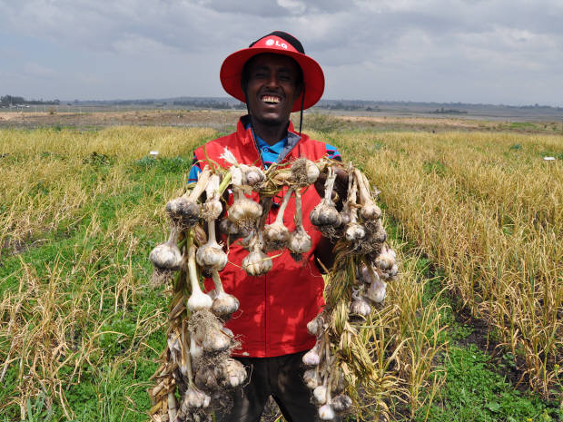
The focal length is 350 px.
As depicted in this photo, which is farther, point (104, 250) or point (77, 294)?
point (104, 250)

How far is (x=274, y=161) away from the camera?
1.27 meters

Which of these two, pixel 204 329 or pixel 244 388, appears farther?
pixel 244 388

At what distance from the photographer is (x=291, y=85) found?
4.16 feet

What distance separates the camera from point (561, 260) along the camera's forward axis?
2991 millimetres

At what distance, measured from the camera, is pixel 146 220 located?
425cm

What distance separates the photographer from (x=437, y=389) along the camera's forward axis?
1934mm

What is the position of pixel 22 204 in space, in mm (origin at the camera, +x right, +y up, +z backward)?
(-3272, 81, -4421)

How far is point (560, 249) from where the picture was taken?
2948 mm

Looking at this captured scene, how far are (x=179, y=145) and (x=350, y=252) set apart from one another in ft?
35.4

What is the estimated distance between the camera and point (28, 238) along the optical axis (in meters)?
3.96

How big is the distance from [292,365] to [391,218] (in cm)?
386

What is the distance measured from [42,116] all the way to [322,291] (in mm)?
53158

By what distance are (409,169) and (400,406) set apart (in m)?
5.18

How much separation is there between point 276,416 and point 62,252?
2.59 metres

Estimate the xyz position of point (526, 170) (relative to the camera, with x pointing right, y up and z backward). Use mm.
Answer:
(4490, 750, -6370)

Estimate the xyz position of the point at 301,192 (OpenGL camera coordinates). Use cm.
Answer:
(5, 5, -94)

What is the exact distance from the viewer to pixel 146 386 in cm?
212

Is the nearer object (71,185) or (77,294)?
(77,294)

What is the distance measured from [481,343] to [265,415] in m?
1.64

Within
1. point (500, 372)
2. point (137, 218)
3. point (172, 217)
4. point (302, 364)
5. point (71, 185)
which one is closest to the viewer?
point (172, 217)

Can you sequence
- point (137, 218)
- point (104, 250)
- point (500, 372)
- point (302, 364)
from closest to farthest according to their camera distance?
1. point (302, 364)
2. point (500, 372)
3. point (104, 250)
4. point (137, 218)

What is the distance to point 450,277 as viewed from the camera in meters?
2.95
